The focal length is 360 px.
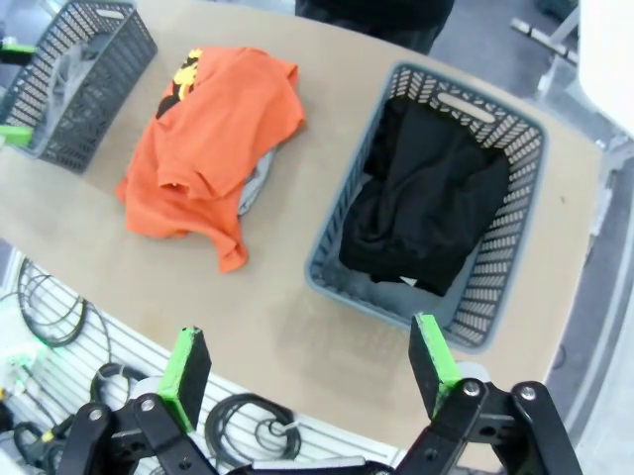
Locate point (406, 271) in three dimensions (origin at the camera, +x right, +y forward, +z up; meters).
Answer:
(0.104, 0.410, -0.027)

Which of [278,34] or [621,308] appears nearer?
[278,34]

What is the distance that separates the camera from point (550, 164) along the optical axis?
1.641 feet

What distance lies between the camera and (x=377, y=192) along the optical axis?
0.407m

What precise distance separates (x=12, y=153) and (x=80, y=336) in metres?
0.434

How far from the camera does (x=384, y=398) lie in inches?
18.80

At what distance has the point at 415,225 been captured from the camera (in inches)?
14.96

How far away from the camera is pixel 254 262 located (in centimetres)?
50.7

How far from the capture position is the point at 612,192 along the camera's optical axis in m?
1.332

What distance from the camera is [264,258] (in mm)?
507

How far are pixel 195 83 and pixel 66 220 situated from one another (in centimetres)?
33.5

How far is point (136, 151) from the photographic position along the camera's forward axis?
0.492m

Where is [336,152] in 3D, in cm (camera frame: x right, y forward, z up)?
(2.8, 51.7, 14.0)

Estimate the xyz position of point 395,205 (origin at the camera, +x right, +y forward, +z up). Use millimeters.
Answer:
(86, 389, 47)

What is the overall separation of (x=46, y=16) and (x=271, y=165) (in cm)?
190.0

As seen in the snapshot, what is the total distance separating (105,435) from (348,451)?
2.081ft

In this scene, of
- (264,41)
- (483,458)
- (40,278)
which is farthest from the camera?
(40,278)

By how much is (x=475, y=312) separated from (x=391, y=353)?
13.4 centimetres

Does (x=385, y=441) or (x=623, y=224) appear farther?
(x=623, y=224)

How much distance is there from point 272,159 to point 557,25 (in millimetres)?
2088

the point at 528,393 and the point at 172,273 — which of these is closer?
the point at 528,393

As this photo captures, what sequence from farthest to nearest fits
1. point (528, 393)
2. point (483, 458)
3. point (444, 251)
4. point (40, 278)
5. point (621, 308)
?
point (621, 308), point (40, 278), point (483, 458), point (444, 251), point (528, 393)

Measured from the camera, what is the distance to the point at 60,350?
0.652 metres
